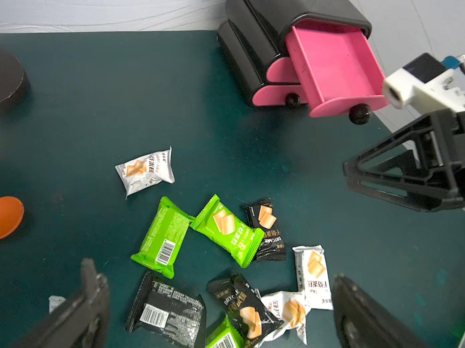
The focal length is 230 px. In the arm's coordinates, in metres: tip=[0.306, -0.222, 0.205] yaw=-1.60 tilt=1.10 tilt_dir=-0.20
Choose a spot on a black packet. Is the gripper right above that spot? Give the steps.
Black packet: at (172, 314)
Where the gripper would land: (169, 311)
Offset right in the image ≈ 0.004 m
Offset up in the image ≈ -0.003 m
Image right, in the arm's axes = (cos(yaw), sin(yaw)) = (cos(-1.60), sin(-1.60)) = (-0.029, -1.000)
Image up, in the arm's axes = (-sin(yaw), cos(yaw)) = (1.000, -0.029)
Move = offset right · image right + offset up · image up = 0.004 · (-0.029, -1.000) + (-0.003) · (1.000, -0.029) = (-0.003, -0.004) m
Goal = tip + move = (0.306, -0.222) + (-0.003, -0.004) = (0.303, -0.226) m
Length of the move = √((-0.003)² + (-0.004)²) = 0.005 m
Lined up (within 0.02 m)? 0.005 < 0.02, so yes
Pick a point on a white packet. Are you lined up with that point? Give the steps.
White packet: at (154, 163)
Where the gripper would land: (169, 311)
Offset right in the image ≈ -0.040 m
Offset up in the image ≈ 0.159 m
Image right, in the arm's axes = (cos(yaw), sin(yaw)) = (cos(-1.60), sin(-1.60)) = (-0.029, -1.000)
Image up, in the arm's axes = (-sin(yaw), cos(yaw)) = (1.000, -0.029)
Move = offset right · image right + offset up · image up = -0.040 · (-0.029, -1.000) + 0.159 · (1.000, -0.029) = (0.160, 0.035) m
Goal = tip + move = (0.306, -0.222) + (0.160, 0.035) = (0.466, -0.187) m
Length of the move = √(0.160² + 0.035²) = 0.164 m
Lined up (within 0.02 m)? 0.164 ≥ 0.02, so no
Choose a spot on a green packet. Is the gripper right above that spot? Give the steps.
Green packet: at (156, 254)
Where the gripper would land: (169, 311)
Offset right in the image ≈ -0.020 m
Offset up in the image ≈ 0.051 m
Image right, in the arm's axes = (cos(yaw), sin(yaw)) = (cos(-1.60), sin(-1.60)) = (-0.029, -1.000)
Image up, in the arm's axes = (-sin(yaw), cos(yaw)) = (1.000, -0.029)
Move = offset right · image right + offset up · image up = -0.020 · (-0.029, -1.000) + 0.051 · (1.000, -0.029) = (0.052, 0.019) m
Goal = tip + move = (0.306, -0.222) + (0.052, 0.019) = (0.358, -0.203) m
Length of the move = √(0.052² + 0.019²) = 0.055 m
Lined up (within 0.02 m)? 0.055 ≥ 0.02, so no
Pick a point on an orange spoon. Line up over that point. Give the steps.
Orange spoon: at (2, 214)
Where the gripper would land: (169, 311)
Offset right in the image ≈ -0.179 m
Offset up in the image ≈ 0.078 m
Image right, in the arm's axes = (cos(yaw), sin(yaw)) = (cos(-1.60), sin(-1.60)) = (-0.029, -1.000)
Image up, in the arm's axes = (-sin(yaw), cos(yaw)) = (1.000, -0.029)
Move = offset right · image right + offset up · image up = -0.179 · (-0.029, -1.000) + 0.078 · (1.000, -0.029) = (0.083, 0.177) m
Goal = tip + move = (0.306, -0.222) + (0.083, 0.177) = (0.389, -0.045) m
Length of the move = √(0.083² + 0.177²) = 0.195 m
Already lined up (within 0.02 m)? 0.195 ≥ 0.02, so no
